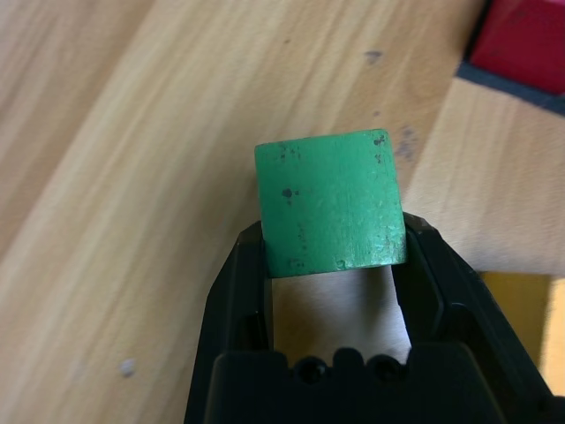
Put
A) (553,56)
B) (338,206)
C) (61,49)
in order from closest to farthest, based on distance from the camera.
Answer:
(338,206), (553,56), (61,49)

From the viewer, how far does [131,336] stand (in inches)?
5.41

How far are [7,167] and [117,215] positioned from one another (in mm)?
57

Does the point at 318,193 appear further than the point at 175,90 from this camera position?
No

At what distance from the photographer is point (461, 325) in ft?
0.258

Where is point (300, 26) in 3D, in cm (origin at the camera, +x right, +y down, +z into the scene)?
(0.9, -8.8, 16.2)

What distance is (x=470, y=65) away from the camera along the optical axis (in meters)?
0.153

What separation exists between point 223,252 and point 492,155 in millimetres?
119

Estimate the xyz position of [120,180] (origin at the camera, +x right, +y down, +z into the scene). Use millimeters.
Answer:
(-70, -15, 150)

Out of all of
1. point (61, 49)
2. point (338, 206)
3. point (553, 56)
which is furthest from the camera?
point (61, 49)

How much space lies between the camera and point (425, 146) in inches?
5.79

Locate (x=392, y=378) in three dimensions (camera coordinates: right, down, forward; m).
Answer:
(0.019, 0.029, 0.061)

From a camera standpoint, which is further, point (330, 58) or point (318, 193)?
point (330, 58)

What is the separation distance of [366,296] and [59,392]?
0.411 ft

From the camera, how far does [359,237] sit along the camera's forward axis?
0.100 metres

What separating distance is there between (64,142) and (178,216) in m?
0.064

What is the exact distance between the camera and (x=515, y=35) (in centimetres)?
13.0

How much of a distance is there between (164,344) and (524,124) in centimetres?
17.4

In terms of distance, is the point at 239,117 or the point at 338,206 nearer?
the point at 338,206

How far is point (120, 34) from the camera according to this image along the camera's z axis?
0.165 meters

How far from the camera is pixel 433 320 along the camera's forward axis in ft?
0.267

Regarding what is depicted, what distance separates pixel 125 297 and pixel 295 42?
0.134 m

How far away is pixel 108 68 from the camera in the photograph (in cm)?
16.1
